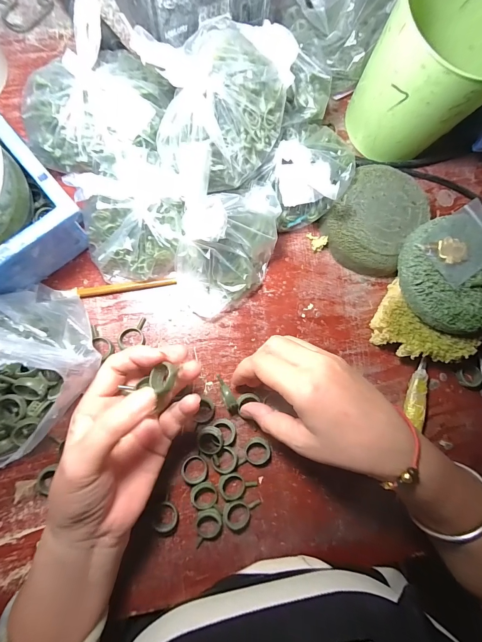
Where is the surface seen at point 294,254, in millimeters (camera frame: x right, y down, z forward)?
(55, -69, 318)

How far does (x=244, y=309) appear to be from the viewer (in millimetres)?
306

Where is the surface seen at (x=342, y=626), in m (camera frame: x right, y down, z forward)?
(0.057, 0.174, 0.175)

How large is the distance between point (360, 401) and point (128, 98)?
309 millimetres

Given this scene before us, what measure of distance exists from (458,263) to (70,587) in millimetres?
384

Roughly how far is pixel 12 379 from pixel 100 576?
0.16 meters

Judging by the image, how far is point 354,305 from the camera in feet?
1.05

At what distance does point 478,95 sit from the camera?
0.24 m

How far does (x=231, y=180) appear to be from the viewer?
0.27 meters

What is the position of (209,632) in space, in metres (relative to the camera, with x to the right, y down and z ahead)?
(-0.018, 0.180, 0.178)

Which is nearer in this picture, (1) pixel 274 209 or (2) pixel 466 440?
(1) pixel 274 209

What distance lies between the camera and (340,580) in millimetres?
208

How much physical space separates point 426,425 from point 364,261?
0.18 meters

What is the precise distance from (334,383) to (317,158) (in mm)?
199

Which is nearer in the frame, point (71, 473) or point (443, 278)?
point (71, 473)

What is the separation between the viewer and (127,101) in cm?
26.3

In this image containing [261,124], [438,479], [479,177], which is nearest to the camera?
[438,479]

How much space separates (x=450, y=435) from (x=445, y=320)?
0.13 metres

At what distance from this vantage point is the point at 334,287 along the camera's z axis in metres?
0.32

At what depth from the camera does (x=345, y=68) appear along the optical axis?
0.31m

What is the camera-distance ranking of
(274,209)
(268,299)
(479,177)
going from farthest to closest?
(479,177)
(268,299)
(274,209)

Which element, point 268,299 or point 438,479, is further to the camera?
point 268,299

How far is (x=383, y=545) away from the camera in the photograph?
29.7 cm
